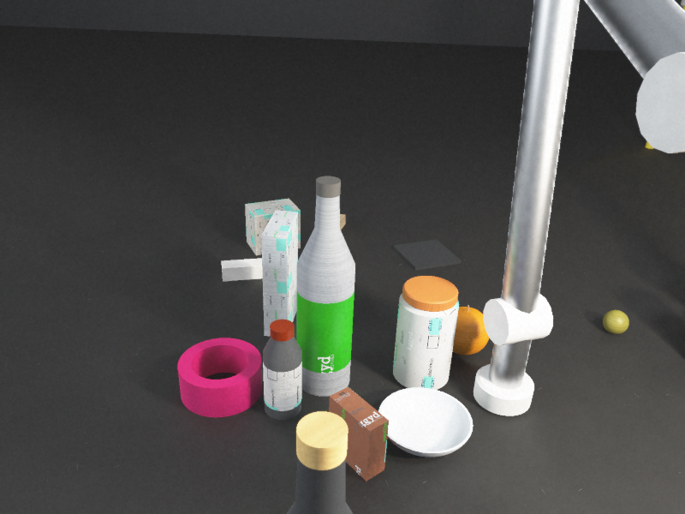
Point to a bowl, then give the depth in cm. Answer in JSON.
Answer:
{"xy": [426, 421], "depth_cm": 78.4}

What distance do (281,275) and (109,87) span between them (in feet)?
6.475

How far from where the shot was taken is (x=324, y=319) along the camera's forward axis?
30.32 inches

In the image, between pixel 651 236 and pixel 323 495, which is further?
pixel 651 236

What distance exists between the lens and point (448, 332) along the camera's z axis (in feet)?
2.628

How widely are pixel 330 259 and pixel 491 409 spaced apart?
300mm

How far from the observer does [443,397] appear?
796mm

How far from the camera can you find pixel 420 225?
53.36 inches

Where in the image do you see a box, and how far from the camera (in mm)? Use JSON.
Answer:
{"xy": [280, 267], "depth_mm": 891}

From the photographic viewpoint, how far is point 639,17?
0.431 m

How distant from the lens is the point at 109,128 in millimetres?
1959

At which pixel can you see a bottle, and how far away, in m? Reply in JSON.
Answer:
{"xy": [282, 372], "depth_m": 0.749}

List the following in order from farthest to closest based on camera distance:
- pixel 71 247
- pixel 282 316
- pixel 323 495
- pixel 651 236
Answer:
pixel 651 236 → pixel 71 247 → pixel 282 316 → pixel 323 495

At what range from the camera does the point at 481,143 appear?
1.962 m

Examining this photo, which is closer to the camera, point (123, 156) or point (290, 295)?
point (290, 295)

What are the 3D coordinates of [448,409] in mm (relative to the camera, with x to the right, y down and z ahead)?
(139, 201, 789)

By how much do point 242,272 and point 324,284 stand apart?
1.270 ft

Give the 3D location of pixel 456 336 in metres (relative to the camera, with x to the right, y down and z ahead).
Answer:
(0.170, 0.117, 0.889)

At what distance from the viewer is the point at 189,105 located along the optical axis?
227.5cm

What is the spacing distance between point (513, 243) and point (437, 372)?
21.5cm
